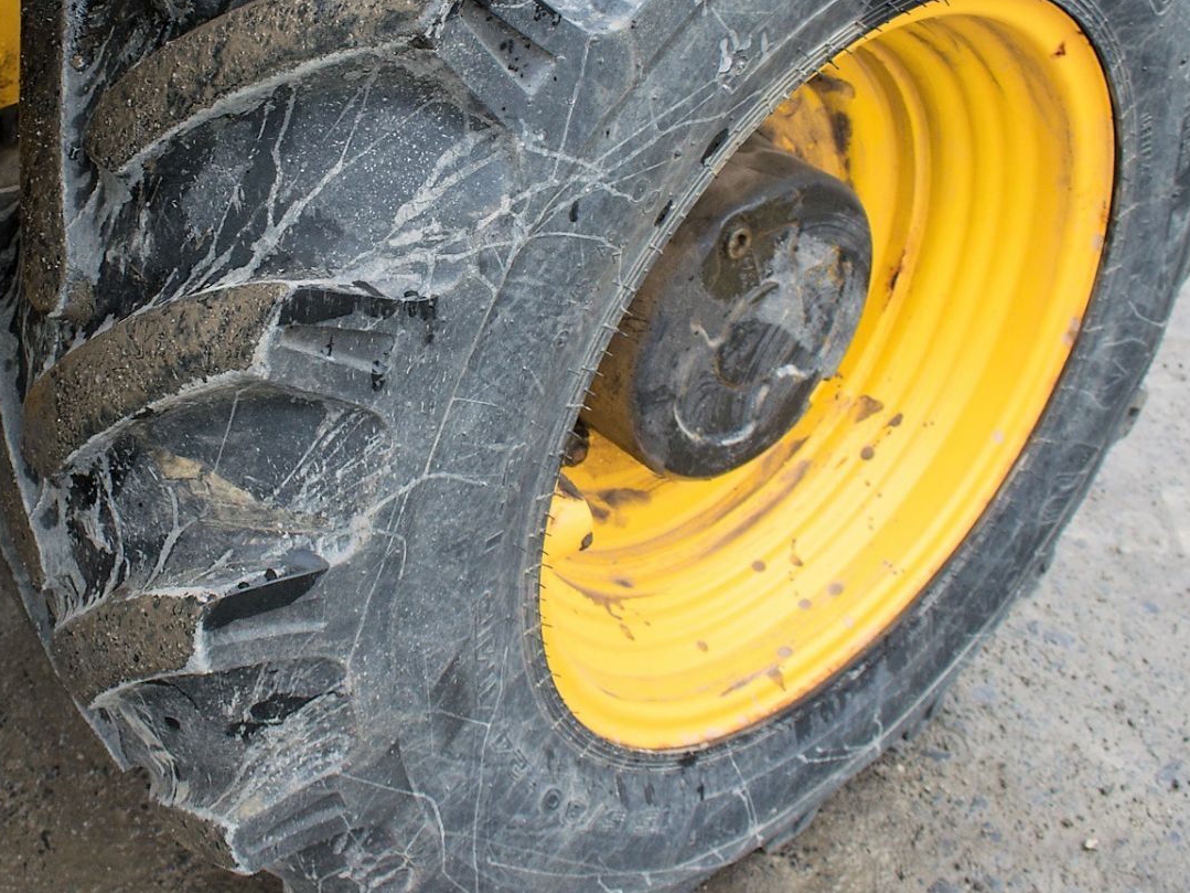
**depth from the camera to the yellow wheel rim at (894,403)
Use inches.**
about 64.5 inches

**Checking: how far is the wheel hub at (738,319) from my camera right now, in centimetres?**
about 144.6 centimetres

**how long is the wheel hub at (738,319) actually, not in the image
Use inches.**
about 9.5 inches

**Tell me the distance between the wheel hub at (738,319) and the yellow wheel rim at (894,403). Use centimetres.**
about 25.9 centimetres

